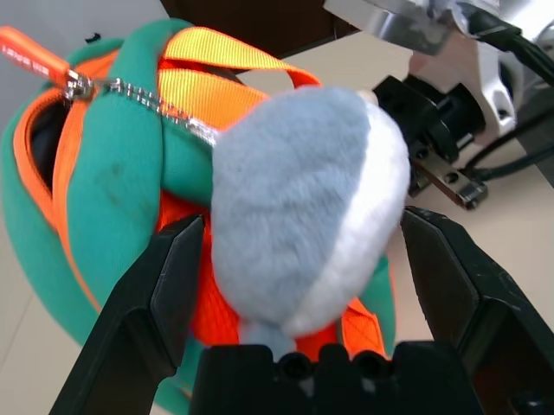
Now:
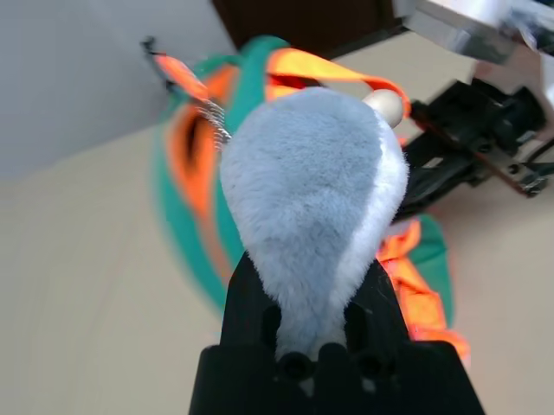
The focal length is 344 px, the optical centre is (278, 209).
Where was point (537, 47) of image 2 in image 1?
[471, 32]
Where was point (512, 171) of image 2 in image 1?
[450, 180]
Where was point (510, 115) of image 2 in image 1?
[446, 116]
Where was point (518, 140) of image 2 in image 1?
[457, 144]
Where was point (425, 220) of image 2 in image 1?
hidden
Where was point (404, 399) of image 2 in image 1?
on the gripper
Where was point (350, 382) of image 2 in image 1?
on the gripper
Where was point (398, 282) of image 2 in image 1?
hidden
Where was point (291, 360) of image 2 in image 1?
on the gripper
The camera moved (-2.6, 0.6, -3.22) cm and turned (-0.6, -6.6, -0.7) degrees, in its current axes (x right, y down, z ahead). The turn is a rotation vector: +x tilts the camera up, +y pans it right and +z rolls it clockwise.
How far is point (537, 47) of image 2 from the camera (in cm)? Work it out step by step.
In image 1: (471, 32)
Lens distortion: small
Without the rotation = (471, 32) rotated by (0.6, 6.6, 0.7) degrees = (531, 16)
Shift in y = 16 - 47 = -31 px
Pixels from centre = 16 - 209 = -193 px
Depth = (focal length * move down - pixels from centre * move ahead) / shift = (344 * 0.6 - (-193) * (-3.22)) / (-31) = (206.4 - 621.46) / (-31) = -415.06 / (-31) = 13.4 cm
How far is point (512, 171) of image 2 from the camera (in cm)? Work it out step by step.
In image 1: (450, 180)
Lens distortion: small
Without the rotation = (450, 180) rotated by (0.6, 6.6, 0.7) degrees = (503, 177)
Shift in x = 503 - 512 = -9 px, too small to triangulate
Depth ~ 17.8 cm
